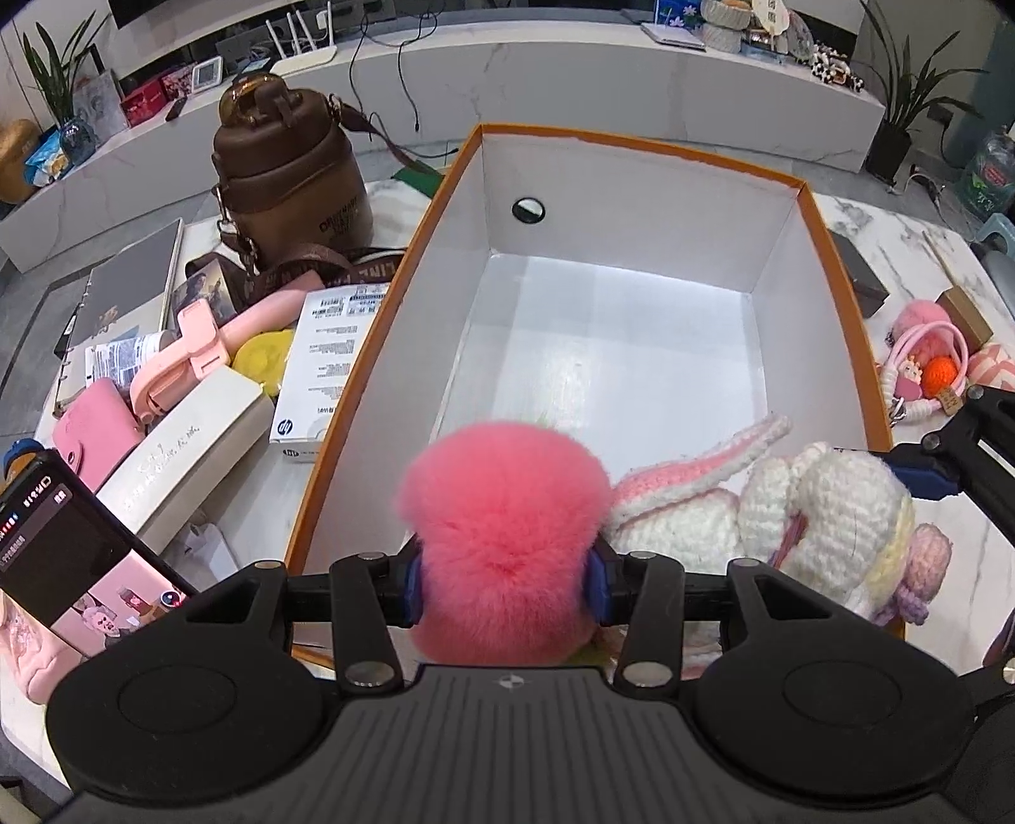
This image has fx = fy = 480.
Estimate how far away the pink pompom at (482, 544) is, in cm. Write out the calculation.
Real size: about 4.5 cm
Endpoints: (421, 544), (592, 544)
Apparent size = 592 - 421 = 171 px
Depth = focal length * real size / apparent size = 480 * 4.5 / 171 = 12.6 cm
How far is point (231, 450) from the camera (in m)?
0.242
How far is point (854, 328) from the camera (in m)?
0.178
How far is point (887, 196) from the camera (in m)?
1.111
